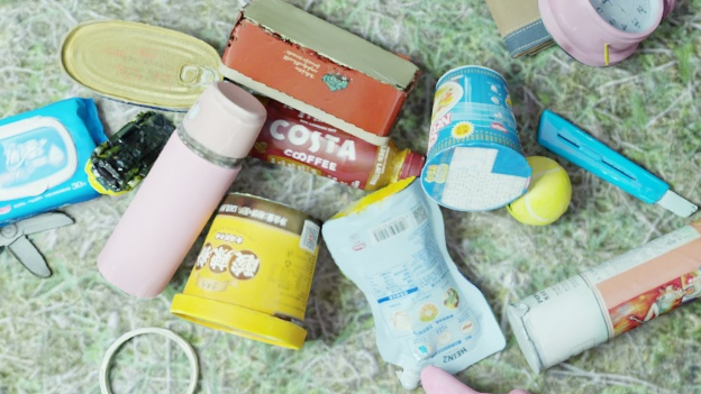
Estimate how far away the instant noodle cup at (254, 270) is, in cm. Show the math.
Opposite edges: (172, 299), (306, 336)
Real size across the line of sight ~ 12.4 cm
Apparent size = sqrt((306 - 172)**2 + (336 - 299)**2) = 139 px
Focal length ~ 1030 px
Depth = focal length * real size / apparent size = 1030 * 12.4 / 139 = 91.9 cm
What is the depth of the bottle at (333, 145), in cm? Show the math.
Opposite edges: (265, 122), (418, 174)
Real size across the line of sight ~ 15.0 cm
Apparent size = sqrt((418 - 265)**2 + (174 - 122)**2) = 162 px
Depth = focal length * real size / apparent size = 1030 * 15.0 / 162 = 95.4 cm
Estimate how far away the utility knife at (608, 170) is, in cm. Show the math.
Opposite edges: (539, 121), (694, 213)
Real size across the line of sight ~ 17.6 cm
Apparent size = sqrt((694 - 539)**2 + (213 - 121)**2) = 180 px
Depth = focal length * real size / apparent size = 1030 * 17.6 / 180 = 100.7 cm
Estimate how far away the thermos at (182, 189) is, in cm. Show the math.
Opposite edges: (243, 88), (119, 290)
Real size across the line of sight ~ 20.9 cm
Apparent size = sqrt((243 - 119)**2 + (290 - 88)**2) = 237 px
Depth = focal length * real size / apparent size = 1030 * 20.9 / 237 = 90.8 cm
